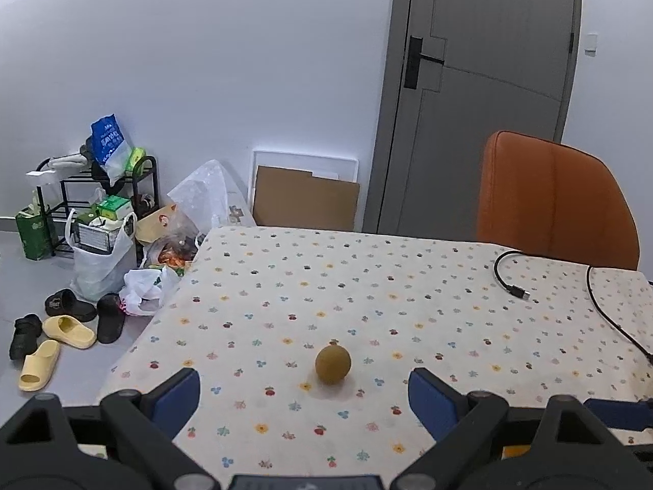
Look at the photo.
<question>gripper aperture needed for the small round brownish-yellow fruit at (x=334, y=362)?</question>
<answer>0.027 m</answer>
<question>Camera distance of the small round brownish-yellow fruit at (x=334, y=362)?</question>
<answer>0.261 m</answer>
